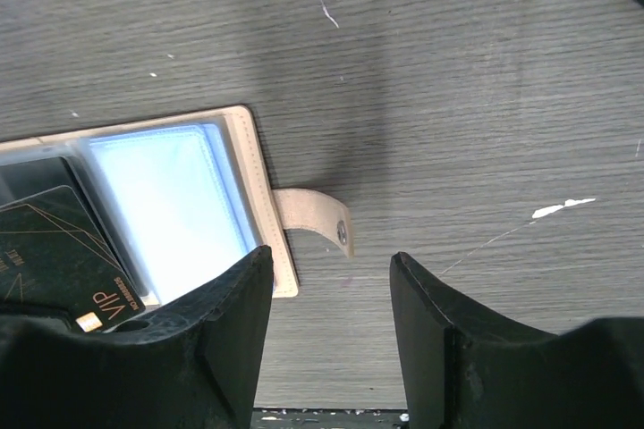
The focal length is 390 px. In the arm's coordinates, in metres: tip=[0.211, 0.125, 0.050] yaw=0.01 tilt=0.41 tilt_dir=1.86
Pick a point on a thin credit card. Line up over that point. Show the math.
Thin credit card: at (34, 255)
Where the gripper would land: (340, 218)
Gap right in the image: about -0.138 m
Gap up in the image: about -0.015 m
Image right, in the arm's axes = (cos(yaw), sin(yaw)) = (cos(0.01), sin(0.01)) = (1.000, 0.010)
Image up, in the arm's axes = (-sin(yaw), cos(yaw)) = (-0.010, 1.000)
Move = gap right * image right + gap up * image up = -0.138 * (1.000, 0.010) + (-0.015) * (-0.010, 1.000) = (-0.138, -0.016) m
Goal = tip + move = (0.211, 0.125) + (-0.138, -0.016) = (0.073, 0.109) m
Distance to move = sqrt((-0.138)^2 + (-0.016)^2) = 0.139 m
Lined up before the move (within 0.02 m)? 0.139 >= 0.02, so no
